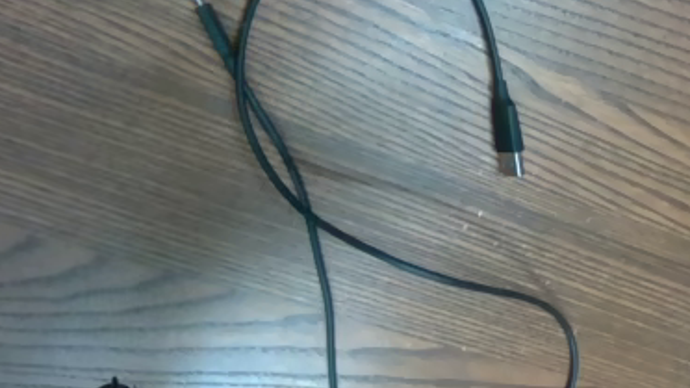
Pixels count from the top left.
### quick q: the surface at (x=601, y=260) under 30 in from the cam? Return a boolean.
True

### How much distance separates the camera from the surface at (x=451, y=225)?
It's roughly 12.6 in from the lens.

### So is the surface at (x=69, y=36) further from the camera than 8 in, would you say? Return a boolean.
True

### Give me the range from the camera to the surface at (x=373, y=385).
13.3 in or so.

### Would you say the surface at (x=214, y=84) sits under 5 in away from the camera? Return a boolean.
False

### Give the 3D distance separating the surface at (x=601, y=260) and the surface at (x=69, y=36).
Around 11.5 in.

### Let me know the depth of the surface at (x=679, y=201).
The camera is 12.9 in from the surface at (x=679, y=201).

